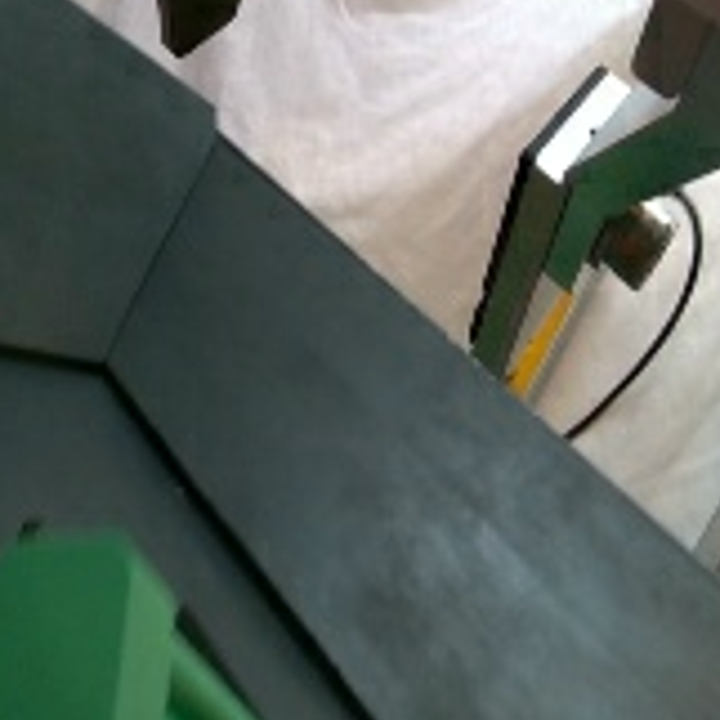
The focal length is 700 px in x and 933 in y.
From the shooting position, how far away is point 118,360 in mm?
495

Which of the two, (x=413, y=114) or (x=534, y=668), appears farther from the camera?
(x=413, y=114)

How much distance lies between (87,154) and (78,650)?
0.416 m

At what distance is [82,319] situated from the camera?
18.67 inches

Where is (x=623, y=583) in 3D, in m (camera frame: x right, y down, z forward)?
(0.156, 0.099, 0.439)

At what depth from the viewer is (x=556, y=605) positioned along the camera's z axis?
42.7cm

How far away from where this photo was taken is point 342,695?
1.305ft

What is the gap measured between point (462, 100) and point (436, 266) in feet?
0.389

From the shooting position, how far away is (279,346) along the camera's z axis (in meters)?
0.509

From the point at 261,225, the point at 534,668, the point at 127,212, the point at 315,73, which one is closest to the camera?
the point at 534,668

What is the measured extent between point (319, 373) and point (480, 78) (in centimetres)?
27.9

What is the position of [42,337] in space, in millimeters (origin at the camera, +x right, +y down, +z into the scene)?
(-208, -11, 441)

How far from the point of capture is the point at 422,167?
646 millimetres

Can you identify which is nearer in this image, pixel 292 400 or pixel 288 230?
pixel 292 400

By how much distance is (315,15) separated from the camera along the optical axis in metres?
0.718

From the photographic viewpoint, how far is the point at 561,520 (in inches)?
18.01

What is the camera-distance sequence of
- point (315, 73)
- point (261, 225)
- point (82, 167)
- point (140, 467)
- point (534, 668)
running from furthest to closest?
point (315, 73) > point (261, 225) > point (82, 167) > point (140, 467) > point (534, 668)

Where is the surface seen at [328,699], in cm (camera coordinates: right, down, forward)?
(-1.8, 13.9, 39.1)

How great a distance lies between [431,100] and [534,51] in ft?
0.317

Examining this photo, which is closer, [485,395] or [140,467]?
[140,467]

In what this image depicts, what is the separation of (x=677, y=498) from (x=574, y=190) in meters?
0.487

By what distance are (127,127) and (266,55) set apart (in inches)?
9.42

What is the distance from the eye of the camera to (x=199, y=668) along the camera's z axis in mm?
184
